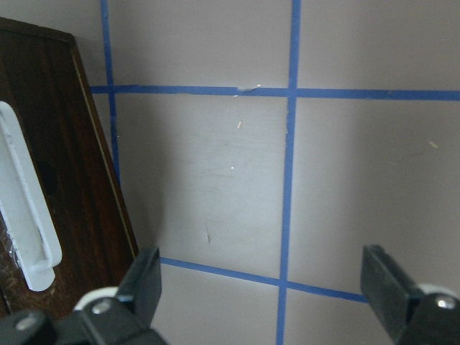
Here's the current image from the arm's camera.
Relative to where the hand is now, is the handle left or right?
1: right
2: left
2
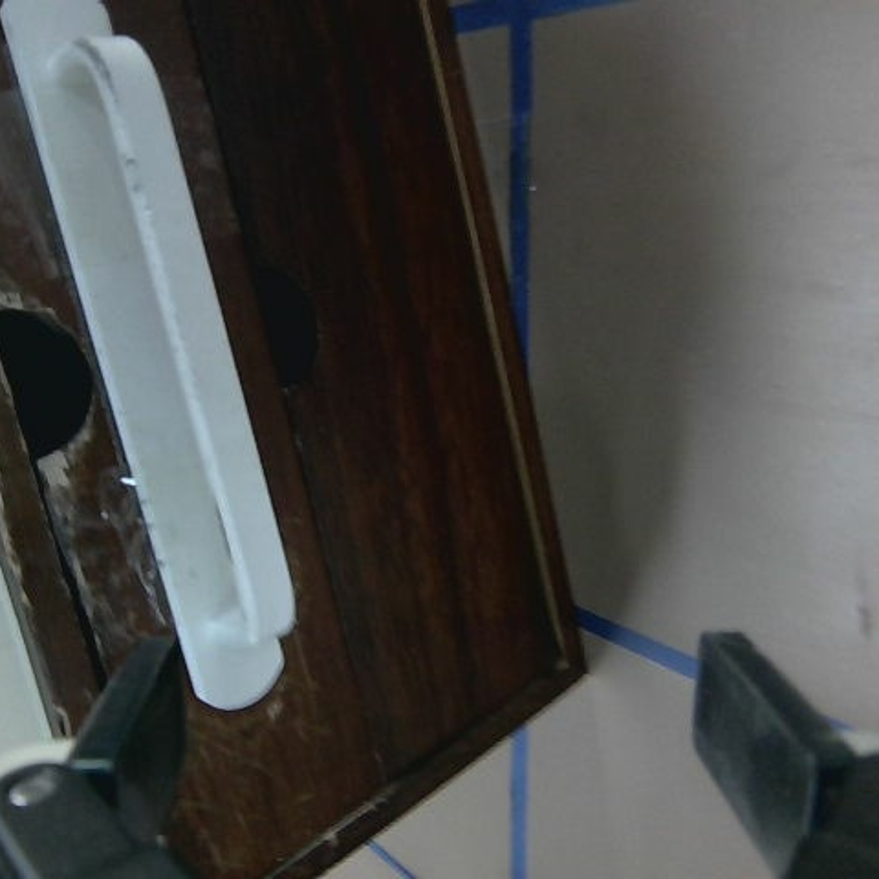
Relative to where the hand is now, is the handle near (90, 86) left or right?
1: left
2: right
1
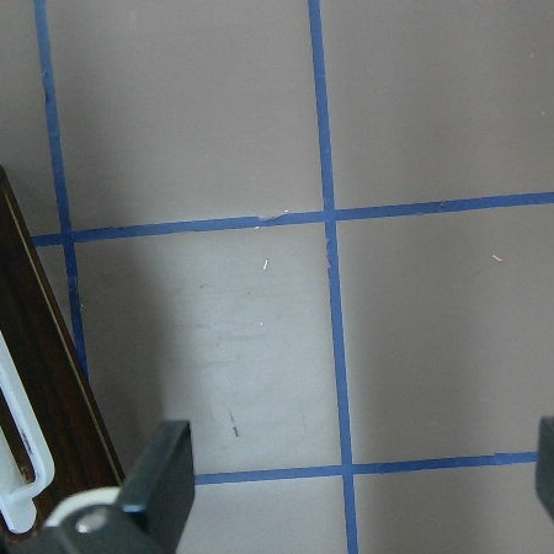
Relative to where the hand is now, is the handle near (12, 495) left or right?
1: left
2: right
1
